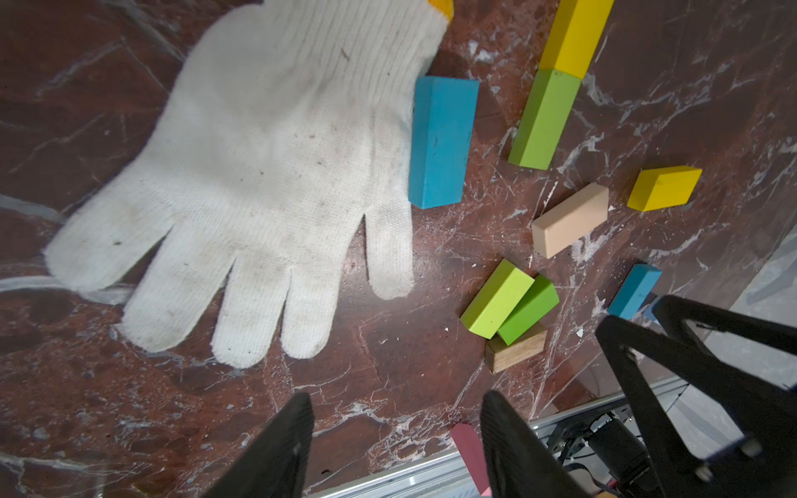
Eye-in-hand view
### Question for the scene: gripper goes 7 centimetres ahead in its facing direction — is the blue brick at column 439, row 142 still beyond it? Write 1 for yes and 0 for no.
1

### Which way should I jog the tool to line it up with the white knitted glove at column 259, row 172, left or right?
left

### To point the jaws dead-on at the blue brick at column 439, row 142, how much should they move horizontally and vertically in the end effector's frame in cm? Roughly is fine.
right by 2 and up by 7

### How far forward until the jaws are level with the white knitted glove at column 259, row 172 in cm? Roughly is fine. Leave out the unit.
6

